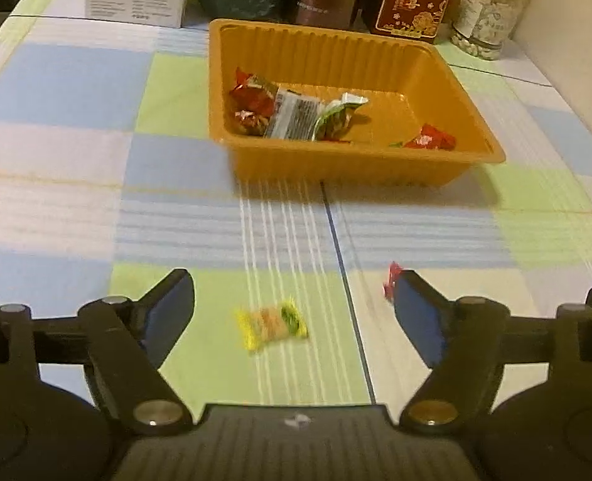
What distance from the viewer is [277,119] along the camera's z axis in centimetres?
42.4

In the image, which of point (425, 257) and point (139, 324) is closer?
point (139, 324)

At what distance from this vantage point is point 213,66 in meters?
0.40

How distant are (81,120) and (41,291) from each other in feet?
0.62

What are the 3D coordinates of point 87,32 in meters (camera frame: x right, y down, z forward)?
(-0.259, -0.246, 0.497)

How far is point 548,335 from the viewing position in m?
0.09

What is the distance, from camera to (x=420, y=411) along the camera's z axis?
0.216 feet

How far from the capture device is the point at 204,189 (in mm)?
391

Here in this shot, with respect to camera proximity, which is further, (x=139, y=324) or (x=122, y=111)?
(x=122, y=111)

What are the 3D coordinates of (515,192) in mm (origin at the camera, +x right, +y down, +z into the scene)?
(243, -47, 479)

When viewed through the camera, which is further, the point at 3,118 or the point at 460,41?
the point at 460,41

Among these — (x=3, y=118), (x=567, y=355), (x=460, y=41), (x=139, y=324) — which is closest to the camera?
(x=567, y=355)

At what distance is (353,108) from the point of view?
18.67 inches

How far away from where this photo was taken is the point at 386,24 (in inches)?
24.50

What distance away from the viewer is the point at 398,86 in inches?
21.27

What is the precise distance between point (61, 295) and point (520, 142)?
538 millimetres

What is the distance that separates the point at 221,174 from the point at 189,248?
8.6 cm

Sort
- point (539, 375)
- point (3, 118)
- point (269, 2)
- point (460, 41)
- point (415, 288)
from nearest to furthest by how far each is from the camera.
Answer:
point (415, 288), point (539, 375), point (3, 118), point (269, 2), point (460, 41)

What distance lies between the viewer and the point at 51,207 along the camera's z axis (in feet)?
1.11

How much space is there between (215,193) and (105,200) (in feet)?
0.30

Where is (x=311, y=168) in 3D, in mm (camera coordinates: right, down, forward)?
(13, -61, 400)

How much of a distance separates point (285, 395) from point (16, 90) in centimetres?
39.3

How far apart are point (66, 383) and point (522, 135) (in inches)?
22.69
